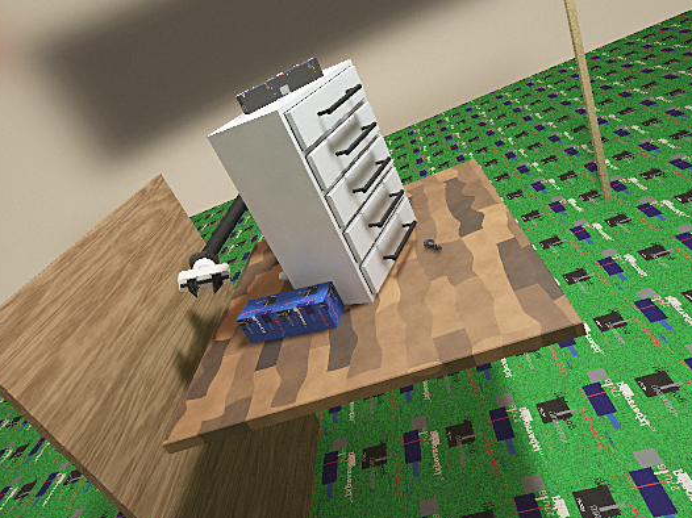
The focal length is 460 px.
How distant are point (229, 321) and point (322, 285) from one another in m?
0.341

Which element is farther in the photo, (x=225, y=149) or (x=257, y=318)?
(x=257, y=318)

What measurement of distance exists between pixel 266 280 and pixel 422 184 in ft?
1.841

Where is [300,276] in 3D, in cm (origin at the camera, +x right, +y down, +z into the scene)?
(-10.3, 3.9, 105.1)

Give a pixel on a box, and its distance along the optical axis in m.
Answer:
[292,313], 0.989 m

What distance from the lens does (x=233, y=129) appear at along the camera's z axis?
87.6 centimetres

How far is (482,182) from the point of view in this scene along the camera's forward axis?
50.22 inches

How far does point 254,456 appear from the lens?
1495 millimetres

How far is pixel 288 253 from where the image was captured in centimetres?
102.0

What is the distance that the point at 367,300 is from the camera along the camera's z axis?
1.007 metres

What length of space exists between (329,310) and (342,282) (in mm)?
74

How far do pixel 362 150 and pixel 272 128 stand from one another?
0.267 meters

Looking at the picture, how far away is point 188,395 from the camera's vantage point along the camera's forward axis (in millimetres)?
1005

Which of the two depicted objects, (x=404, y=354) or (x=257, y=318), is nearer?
(x=404, y=354)

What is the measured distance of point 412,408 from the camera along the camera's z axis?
1903 millimetres

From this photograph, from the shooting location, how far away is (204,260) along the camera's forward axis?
119.4cm

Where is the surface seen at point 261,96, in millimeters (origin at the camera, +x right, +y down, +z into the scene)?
(-173, -331, 934)

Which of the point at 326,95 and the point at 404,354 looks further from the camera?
the point at 326,95
